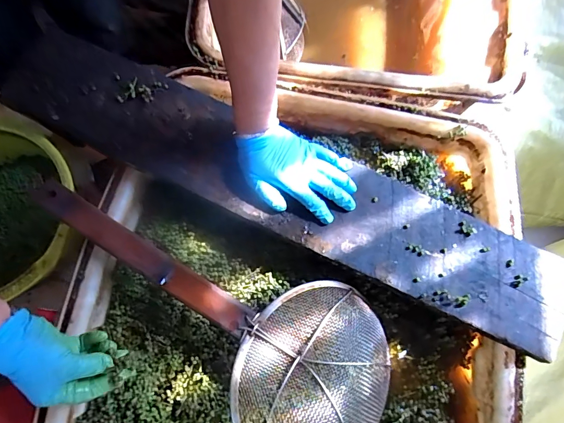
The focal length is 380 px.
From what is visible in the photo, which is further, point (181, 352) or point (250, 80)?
point (181, 352)

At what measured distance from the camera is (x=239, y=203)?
51.5 cm

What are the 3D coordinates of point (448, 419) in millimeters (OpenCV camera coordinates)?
(234, 293, 518)

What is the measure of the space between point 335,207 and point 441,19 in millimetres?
705

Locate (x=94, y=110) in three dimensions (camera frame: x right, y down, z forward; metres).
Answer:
(-0.267, -0.143, 0.547)

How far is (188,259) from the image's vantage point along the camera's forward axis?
1.807ft

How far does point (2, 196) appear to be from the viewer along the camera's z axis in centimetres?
81.3

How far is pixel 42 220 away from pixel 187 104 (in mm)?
522

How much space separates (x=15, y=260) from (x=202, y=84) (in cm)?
57.3

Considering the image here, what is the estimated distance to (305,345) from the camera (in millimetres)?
451

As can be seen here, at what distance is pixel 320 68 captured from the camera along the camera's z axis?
600 mm

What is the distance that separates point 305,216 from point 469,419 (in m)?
0.381

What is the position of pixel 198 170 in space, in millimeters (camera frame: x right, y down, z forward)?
(-115, -55, 525)

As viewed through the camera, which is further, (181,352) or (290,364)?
(181,352)

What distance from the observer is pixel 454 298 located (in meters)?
0.491

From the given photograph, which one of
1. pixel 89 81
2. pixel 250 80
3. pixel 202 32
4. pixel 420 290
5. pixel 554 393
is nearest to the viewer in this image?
pixel 250 80

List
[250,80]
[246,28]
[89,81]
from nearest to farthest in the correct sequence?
[246,28] < [250,80] < [89,81]

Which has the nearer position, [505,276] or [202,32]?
[505,276]

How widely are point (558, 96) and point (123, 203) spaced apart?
937 mm

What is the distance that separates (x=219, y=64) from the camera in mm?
608

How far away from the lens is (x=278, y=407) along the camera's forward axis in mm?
420

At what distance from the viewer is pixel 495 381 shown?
0.506m

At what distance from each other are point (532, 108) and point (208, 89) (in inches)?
28.80
